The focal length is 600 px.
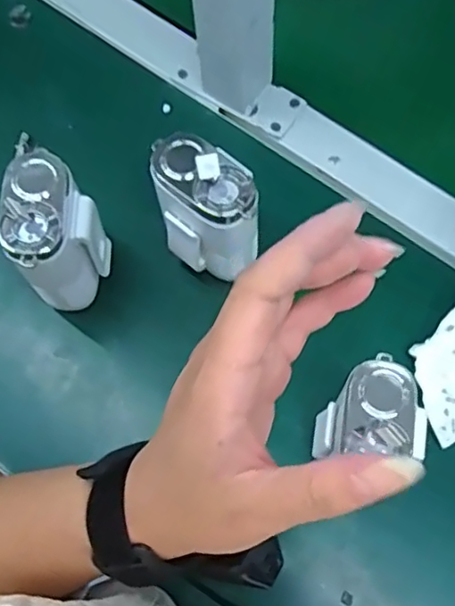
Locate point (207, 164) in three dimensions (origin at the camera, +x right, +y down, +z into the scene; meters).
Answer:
(-0.011, -0.076, 0.359)

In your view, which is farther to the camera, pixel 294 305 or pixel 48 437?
pixel 48 437

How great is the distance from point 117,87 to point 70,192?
467 millimetres

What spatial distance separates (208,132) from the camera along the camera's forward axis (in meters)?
0.50

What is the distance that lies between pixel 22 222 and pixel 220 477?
0.22 m

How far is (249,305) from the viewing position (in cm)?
20.3

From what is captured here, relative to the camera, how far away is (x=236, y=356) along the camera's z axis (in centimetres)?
20.1

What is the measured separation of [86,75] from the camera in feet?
2.48

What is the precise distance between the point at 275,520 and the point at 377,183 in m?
0.32

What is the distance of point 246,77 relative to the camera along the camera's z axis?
45.6 cm

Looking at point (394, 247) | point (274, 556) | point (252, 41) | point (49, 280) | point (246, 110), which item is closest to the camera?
point (394, 247)

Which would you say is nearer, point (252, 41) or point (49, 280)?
point (49, 280)

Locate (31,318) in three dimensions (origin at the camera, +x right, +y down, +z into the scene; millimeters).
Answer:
(-133, 13, 422)

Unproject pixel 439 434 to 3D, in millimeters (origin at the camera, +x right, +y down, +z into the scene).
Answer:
(136, 84, 370)

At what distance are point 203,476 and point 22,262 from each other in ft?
0.65

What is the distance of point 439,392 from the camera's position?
37.8 centimetres

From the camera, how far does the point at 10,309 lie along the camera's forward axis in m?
0.43

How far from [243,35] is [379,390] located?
0.25 m

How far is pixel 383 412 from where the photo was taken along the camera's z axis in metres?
0.31

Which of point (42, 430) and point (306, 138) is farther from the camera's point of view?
point (306, 138)

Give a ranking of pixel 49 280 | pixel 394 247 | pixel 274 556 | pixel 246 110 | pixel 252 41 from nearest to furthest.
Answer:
pixel 394 247 → pixel 274 556 → pixel 49 280 → pixel 252 41 → pixel 246 110

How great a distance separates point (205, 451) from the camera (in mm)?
203

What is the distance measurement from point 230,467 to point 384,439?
0.416 feet
